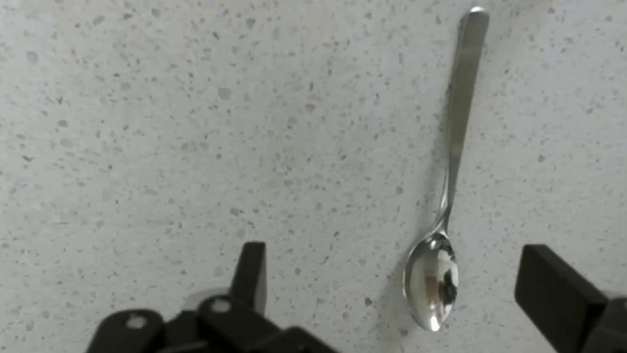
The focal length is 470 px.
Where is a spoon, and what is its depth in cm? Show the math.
Position in the image: (431, 269)
Endpoints: (422, 328), (478, 7)
Span in pixels = sqrt((478 - 422)^2 + (328 - 7)^2) = 326 px
Actual span ≈ 16.2 cm
Depth = focal length * actual span / span in pixels = 470 * 16.2 / 326 = 23.4 cm
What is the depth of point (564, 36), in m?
0.229
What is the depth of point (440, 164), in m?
0.241
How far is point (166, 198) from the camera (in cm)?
21.3
